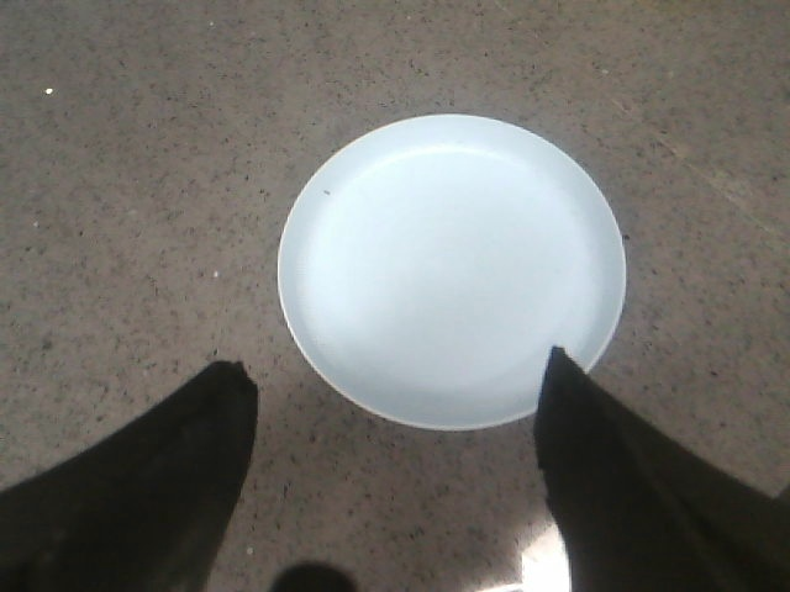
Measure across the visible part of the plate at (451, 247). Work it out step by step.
True span ≈ 18.0 cm
Opposite edges: (318, 372), (580, 169)
Span in the image = sqrt((580 - 318)^2 + (372 - 169)^2) = 331 px
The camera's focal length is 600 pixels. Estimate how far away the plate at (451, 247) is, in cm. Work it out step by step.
Distance = focal length * true span / span in the image = 600 * 18.0 / 331 = 32.6 cm
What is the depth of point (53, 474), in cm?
7.5
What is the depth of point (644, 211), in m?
0.35
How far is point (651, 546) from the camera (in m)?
0.08
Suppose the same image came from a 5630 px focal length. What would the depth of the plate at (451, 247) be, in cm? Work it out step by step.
Distance = focal length * true span / span in the image = 5630 * 18.0 / 331 = 306.2 cm
